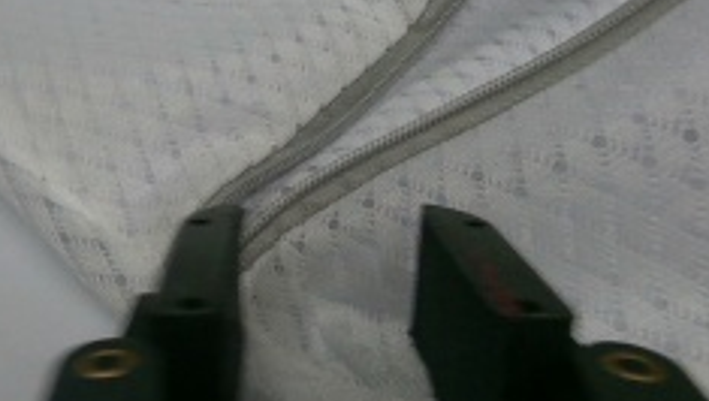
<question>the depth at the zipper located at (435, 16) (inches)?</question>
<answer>Maybe 5.6 inches.</answer>
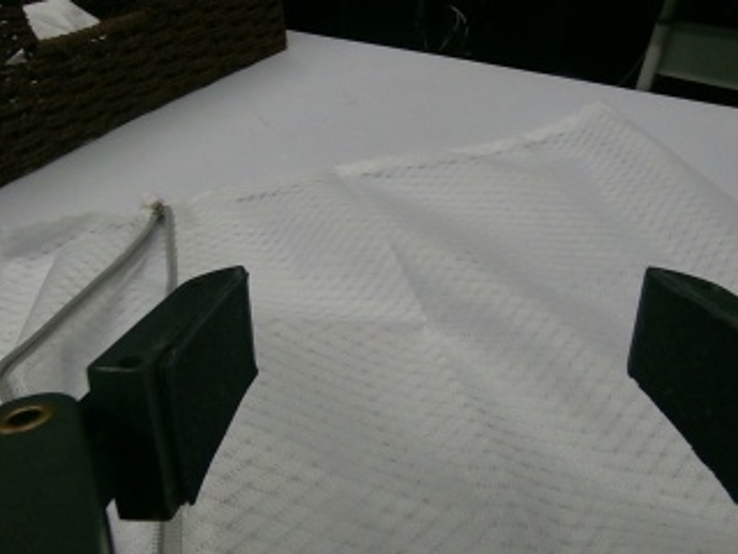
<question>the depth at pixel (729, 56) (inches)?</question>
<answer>Maybe 48.6 inches.</answer>
